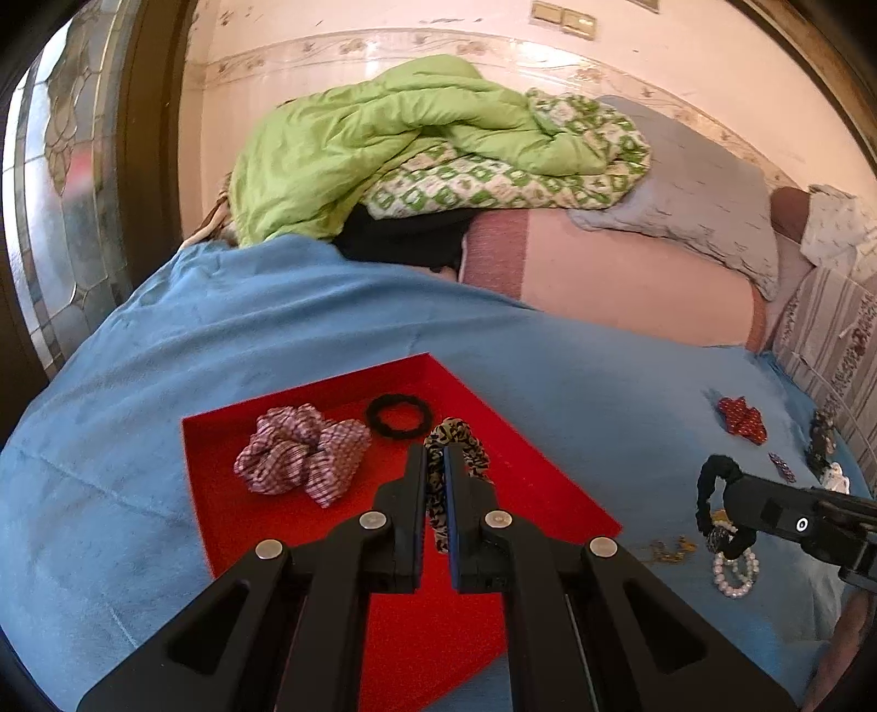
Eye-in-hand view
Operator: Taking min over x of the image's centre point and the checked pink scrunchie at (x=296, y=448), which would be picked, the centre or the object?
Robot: the object
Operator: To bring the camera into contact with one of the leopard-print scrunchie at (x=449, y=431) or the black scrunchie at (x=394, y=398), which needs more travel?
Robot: the black scrunchie
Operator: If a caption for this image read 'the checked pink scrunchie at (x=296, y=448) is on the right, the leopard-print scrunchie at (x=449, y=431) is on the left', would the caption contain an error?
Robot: yes
